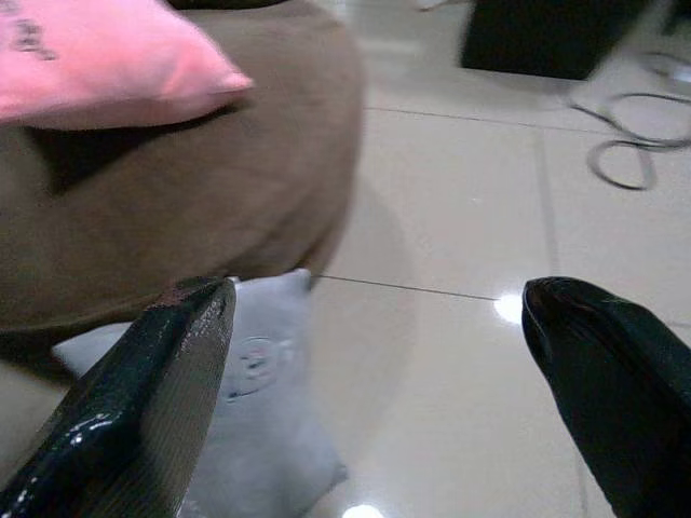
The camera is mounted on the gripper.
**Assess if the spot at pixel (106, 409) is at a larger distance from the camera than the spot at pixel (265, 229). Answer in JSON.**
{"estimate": false}

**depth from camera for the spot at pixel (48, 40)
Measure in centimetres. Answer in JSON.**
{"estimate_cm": 41.3}

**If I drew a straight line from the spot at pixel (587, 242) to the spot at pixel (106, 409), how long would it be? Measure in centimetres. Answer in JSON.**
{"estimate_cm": 101.3}

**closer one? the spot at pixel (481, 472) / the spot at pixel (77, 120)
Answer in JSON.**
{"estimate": "spot at pixel (77, 120)"}

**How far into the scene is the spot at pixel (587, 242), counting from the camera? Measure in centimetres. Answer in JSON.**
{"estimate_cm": 91.1}

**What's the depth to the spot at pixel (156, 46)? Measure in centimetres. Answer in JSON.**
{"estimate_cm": 46.5}

